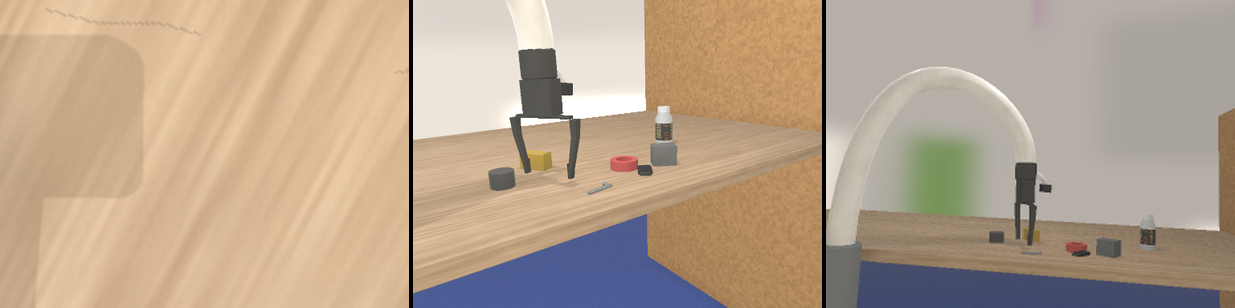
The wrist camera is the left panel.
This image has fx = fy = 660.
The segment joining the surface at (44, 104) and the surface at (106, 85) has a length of 14 millimetres.
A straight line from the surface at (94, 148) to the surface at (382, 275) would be 71 millimetres long.
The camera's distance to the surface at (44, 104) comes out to 144 millimetres.
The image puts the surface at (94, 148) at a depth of 145 millimetres.
